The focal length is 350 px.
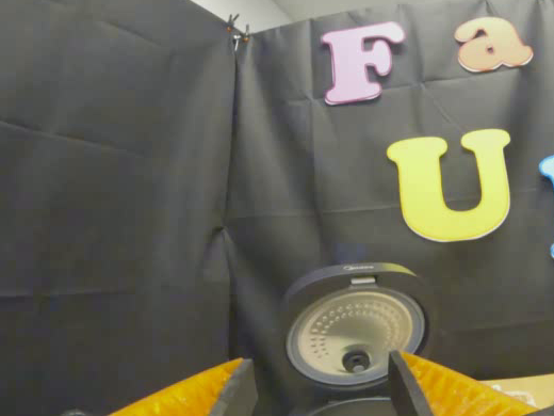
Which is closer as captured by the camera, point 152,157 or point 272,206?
point 152,157

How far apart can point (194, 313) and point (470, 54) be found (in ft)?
4.16

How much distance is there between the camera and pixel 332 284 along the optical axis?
0.43 m

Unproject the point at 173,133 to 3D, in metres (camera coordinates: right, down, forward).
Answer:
(-0.336, -0.261, 1.026)

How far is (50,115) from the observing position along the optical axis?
0.69 meters

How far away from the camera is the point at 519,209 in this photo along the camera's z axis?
734mm

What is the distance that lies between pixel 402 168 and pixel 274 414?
3.342 feet

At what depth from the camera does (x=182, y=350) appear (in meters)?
0.89

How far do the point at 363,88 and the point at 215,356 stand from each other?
3.598 ft

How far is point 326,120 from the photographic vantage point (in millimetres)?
1075

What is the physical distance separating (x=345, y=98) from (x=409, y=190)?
1.397 ft

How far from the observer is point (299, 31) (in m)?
1.22

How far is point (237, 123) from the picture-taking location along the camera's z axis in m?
1.22

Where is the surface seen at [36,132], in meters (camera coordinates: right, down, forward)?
(-0.596, -0.190, 0.661)

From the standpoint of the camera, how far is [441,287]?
0.81 m

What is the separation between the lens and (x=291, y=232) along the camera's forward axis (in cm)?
102.8

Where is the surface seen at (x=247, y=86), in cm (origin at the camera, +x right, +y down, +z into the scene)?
(-12.4, -52.8, 124.0)

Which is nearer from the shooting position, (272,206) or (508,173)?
(508,173)

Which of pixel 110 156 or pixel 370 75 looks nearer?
pixel 110 156

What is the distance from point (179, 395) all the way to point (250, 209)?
98.4cm

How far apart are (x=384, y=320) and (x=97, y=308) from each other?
666 millimetres
